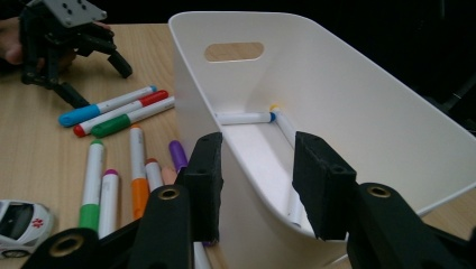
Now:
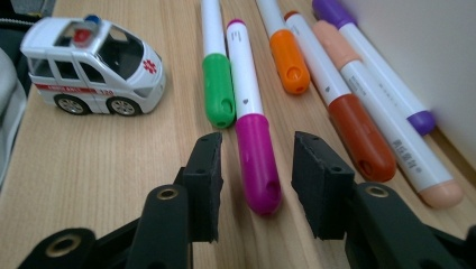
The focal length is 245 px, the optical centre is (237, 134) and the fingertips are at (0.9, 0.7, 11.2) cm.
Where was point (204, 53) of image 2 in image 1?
[83, 201]
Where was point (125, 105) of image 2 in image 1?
[16, 253]
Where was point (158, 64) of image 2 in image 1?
[45, 217]
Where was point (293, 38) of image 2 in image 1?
[146, 183]
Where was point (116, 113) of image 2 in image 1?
[10, 257]
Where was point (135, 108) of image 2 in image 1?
[24, 252]
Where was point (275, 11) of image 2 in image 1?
[139, 161]
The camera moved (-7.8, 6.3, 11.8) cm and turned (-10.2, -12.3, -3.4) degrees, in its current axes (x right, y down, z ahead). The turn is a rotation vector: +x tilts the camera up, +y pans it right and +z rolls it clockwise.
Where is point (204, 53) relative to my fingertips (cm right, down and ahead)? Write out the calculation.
In image 1: (83, 201)
Lens distortion: small
Corrected for the turn = (83, 201) rotated by (10.2, 12.3, 3.4) degrees = (150, 145)
Shift in y = 145 − 53 = 92 px
Pixels from centre = 145 − 134 = 11 px
Depth = (focal length × move down − pixels from centre × move ahead) / shift = (245 × 6.3 − 11 × 11.8) / 92 = (1543.5 − 129.8) / 92 = 1413.7 / 92 = 15.4 cm
Right of the camera = (x − centre x) × depth / focal length = (204 − 237) × 15.4 / 245 = -2.1 cm
Down from the camera = (y − centre y) × depth / focal length = (53 − 134) × 15.4 / 245 = -5.1 cm
Offset = (right, down, depth) − fingertips = (-2.1, -5.1, 15.4) − (0.9, 0.7, 11.2) = (-3.0, -5.8, 4.2) cm
Between the fingers? no
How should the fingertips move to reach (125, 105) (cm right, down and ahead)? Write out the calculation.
In image 1: (16, 253)
Lens distortion: small
Corrected for the turn = (16, 253) rotated by (10.2, 12.3, 3.4) degrees = (102, 181)
Shift in y = 181 − 105 = 76 px
Pixels from centre = 181 − 134 = 47 px
Depth = (focal length × move down − pixels from centre × move ahead) / shift = (245 × 6.3 − 47 × 11.8) / 76 = (1543.5 − 554.6) / 76 = 988.9 / 76 = 13.0 cm
Right of the camera = (x − centre x) × depth / focal length = (125 − 237) × 13.0 / 245 = -5.9 cm
Down from the camera = (y − centre y) × depth / focal length = (105 − 134) × 13.0 / 245 = -1.5 cm
Offset = (right, down, depth) − fingertips = (-5.9, -1.5, 13.0) − (0.9, 0.7, 11.2) = (-6.8, -2.2, 1.8) cm
Between the fingers? no
